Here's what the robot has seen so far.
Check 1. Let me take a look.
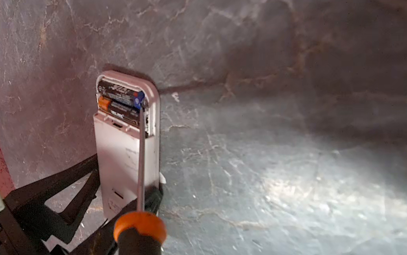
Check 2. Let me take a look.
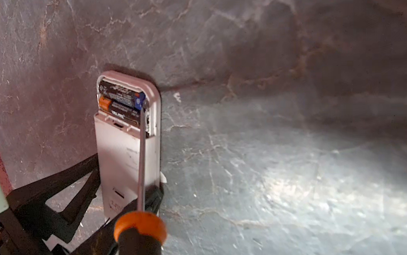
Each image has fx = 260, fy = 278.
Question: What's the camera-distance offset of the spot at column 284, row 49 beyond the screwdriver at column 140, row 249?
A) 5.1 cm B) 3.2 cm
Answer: B) 3.2 cm

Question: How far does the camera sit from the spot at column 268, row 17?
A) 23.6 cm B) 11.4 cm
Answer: B) 11.4 cm

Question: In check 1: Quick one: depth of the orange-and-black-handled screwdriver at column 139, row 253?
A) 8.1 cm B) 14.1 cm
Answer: A) 8.1 cm

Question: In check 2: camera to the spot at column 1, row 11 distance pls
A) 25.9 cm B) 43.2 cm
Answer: A) 25.9 cm

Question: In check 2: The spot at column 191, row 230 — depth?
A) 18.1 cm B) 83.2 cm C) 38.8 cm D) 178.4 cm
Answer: A) 18.1 cm

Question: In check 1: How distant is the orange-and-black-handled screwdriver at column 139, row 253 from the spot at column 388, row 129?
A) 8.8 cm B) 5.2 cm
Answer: A) 8.8 cm

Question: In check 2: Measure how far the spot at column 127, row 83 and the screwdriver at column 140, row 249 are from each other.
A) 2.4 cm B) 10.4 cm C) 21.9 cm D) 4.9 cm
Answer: B) 10.4 cm

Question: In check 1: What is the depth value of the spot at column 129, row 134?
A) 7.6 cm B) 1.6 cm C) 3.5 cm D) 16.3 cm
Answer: D) 16.3 cm

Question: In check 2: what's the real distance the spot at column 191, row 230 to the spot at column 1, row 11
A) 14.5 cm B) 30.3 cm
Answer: B) 30.3 cm

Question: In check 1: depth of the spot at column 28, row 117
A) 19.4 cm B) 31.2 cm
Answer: B) 31.2 cm

